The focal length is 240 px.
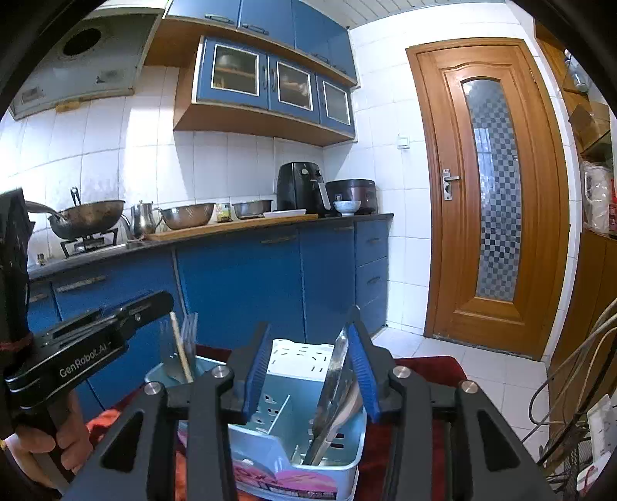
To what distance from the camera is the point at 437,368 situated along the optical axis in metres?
0.355

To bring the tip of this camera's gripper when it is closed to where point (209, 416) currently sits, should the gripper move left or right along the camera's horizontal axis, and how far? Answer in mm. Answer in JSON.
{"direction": "left", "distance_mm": 31}

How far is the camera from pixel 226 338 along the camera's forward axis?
0.738 metres

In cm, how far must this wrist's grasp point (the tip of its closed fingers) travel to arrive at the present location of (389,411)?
7.1

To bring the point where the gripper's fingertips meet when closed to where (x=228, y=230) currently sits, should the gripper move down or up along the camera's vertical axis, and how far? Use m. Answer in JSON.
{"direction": "up", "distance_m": 0.149}

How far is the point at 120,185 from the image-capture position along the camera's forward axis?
78.2cm

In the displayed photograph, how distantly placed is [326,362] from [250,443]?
6.76 inches

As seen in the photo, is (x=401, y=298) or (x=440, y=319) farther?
(x=401, y=298)

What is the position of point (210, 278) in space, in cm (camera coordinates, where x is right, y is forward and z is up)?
(-30.1, 67.7, -3.3)

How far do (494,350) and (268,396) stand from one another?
5.062 ft

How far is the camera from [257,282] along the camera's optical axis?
807mm

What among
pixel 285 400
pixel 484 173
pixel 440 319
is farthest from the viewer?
pixel 440 319

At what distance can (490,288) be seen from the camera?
1093 mm

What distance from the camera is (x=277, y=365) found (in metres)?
0.287

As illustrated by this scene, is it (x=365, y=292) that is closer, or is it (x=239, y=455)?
(x=239, y=455)

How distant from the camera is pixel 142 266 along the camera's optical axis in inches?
20.46

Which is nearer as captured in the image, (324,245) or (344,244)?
(324,245)

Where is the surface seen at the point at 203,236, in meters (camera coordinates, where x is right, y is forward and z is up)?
(-0.303, 0.630, 0.089)

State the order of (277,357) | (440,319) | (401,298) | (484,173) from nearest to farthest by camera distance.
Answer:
(277,357) < (484,173) < (440,319) < (401,298)

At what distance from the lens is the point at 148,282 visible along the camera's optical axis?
53.7 centimetres

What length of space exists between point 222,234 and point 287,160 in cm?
101.2

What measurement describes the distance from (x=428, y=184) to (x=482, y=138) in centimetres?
47.1

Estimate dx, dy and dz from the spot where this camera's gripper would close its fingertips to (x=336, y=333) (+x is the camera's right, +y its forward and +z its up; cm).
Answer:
(14.3, 107.5, -31.1)

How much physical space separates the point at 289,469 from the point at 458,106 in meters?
1.636

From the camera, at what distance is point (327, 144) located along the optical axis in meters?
1.625

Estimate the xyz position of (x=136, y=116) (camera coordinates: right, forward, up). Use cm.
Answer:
(-85.4, 74.8, 74.7)

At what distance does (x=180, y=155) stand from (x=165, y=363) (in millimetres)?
1148
